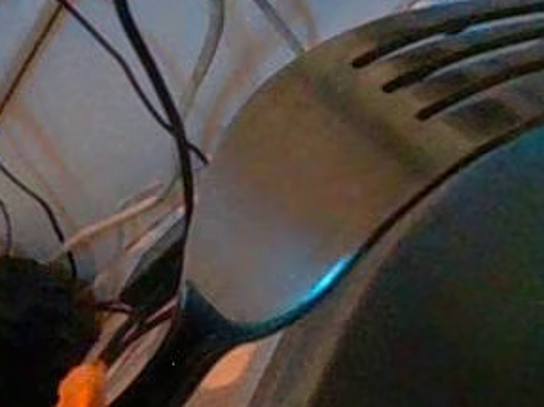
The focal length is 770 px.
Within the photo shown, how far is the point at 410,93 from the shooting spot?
9.7 cm

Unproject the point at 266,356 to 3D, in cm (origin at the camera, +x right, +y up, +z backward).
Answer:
(-0.3, -7.1, -34.4)

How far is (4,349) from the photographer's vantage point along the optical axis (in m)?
0.082

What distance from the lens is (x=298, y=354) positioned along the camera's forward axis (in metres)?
0.324

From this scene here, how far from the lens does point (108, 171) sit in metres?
0.604

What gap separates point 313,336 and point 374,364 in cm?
3.0

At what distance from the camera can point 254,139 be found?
10.4cm

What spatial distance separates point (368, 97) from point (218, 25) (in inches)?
12.01

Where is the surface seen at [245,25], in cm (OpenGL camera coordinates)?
(-1.6, 10.5, -45.6)

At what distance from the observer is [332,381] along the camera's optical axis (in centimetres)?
30.4

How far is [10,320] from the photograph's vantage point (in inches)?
3.31

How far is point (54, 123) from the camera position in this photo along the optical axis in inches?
23.29

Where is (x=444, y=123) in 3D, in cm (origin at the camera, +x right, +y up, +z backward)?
(2.1, 1.0, -9.4)

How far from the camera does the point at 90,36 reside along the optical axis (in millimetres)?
508
